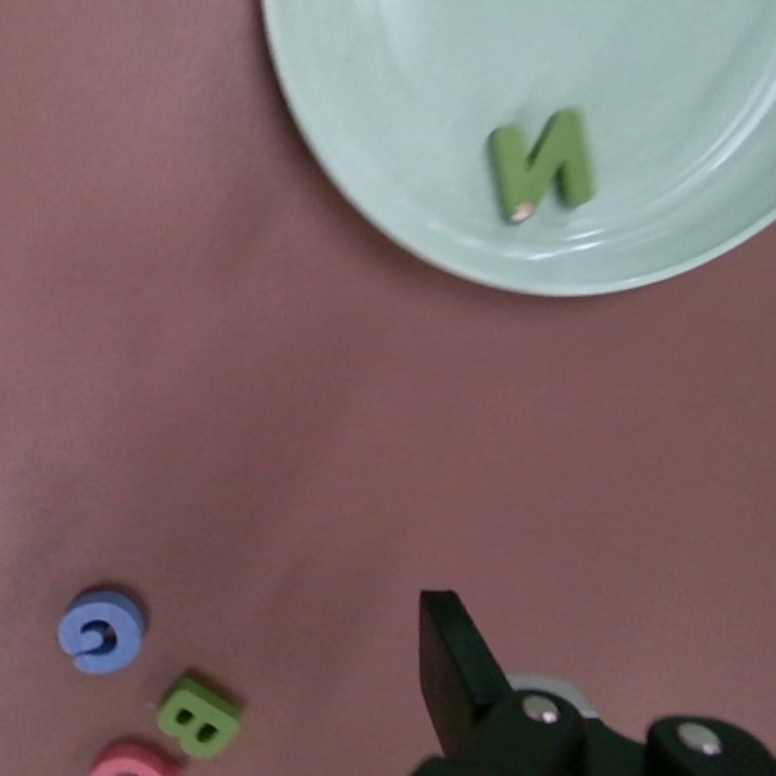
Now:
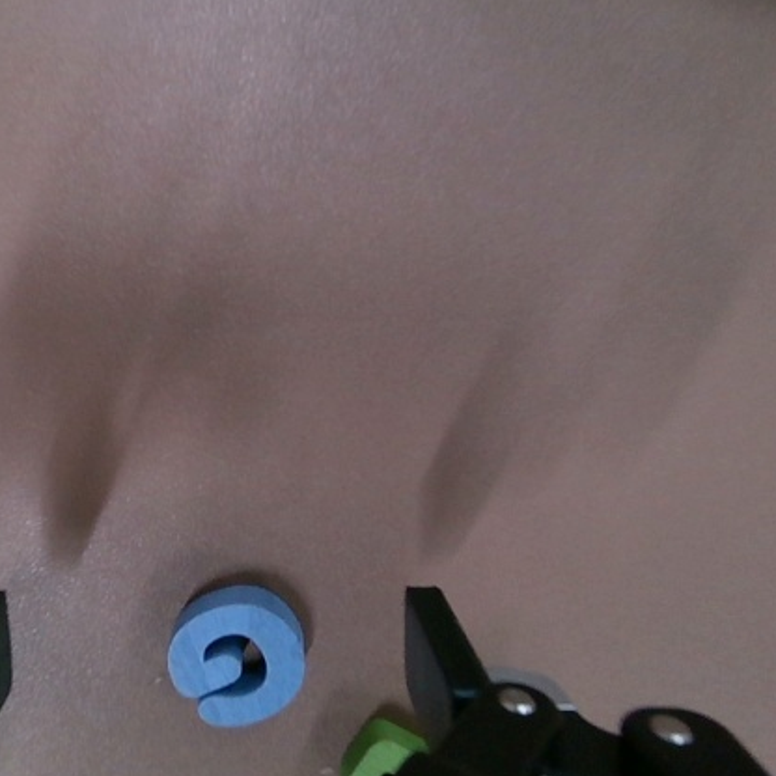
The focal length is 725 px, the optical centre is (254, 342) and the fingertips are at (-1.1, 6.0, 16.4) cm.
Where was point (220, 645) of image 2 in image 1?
[91, 625]
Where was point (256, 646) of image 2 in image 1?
[112, 628]
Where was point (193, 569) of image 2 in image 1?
[80, 578]
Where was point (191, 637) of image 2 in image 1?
[74, 619]
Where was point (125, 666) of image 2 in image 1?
[33, 632]
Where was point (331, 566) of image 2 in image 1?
[166, 583]
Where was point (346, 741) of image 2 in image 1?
[163, 688]
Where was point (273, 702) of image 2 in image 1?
[120, 661]
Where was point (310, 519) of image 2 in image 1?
[154, 556]
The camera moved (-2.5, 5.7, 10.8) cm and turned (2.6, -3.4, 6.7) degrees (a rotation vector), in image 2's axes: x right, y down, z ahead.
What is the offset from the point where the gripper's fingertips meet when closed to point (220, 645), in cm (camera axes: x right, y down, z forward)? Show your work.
In image 1: (91, 625)
Lens distortion: small
Corrected for the turn = (91, 625) rotated by (-2.6, 3.4, -6.7) degrees = (169, 675)
Disparity in x = 169 - 220 = -51 px
Pixels from centre = 169 - 254 = -85 px
Depth = (focal length × move right - pixels from centre × move ahead) / disparity = (725 × (-2.5) - (-85) × 10.8) / (-51) = (-1812.5 - (-918)) / (-51) = -894.5 / (-51) = 17.5 cm
Right of the camera = (x - centre x) × depth / focal length = (220 - 254) × 17.5 / 725 = -0.8 cm
Down from the camera = (y - centre y) × depth / focal length = (645 - 342) × 17.5 / 725 = 7.3 cm
From the fingertips = (right, down, depth) - fingertips = (-0.8, 7.3, 17.5) - (-1.1, 6.0, 16.4) = (0.3, 1.3, 1.1) cm
Would the fingertips close on that exact spot? maybe
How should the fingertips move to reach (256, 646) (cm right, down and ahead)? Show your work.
In image 1: (112, 628)
Lens distortion: small
Corrected for the turn = (112, 628) rotated by (-2.6, 3.4, -6.7) degrees = (190, 676)
Disparity in x = 190 - 256 = -66 px
Pixels from centre = 190 - 254 = -64 px
Depth = (focal length × move right - pixels from centre × move ahead) / disparity = (725 × (-2.5) - (-64) × 10.8) / (-66) = (-1812.5 - (-691.2)) / (-66) = -1121.3 / (-66) = 17.0 cm
Right of the camera = (x - centre x) × depth / focal length = (256 - 254) × 17.0 / 725 = 0.0 cm
Down from the camera = (y - centre y) × depth / focal length = (646 - 342) × 17.0 / 725 = 7.1 cm
From the fingertips = (right, down, depth) - fingertips = (0.0, 7.1, 17.0) - (-1.1, 6.0, 16.4) = (1.1, 1.1, 0.6) cm
Would the fingertips close on that exact spot? maybe
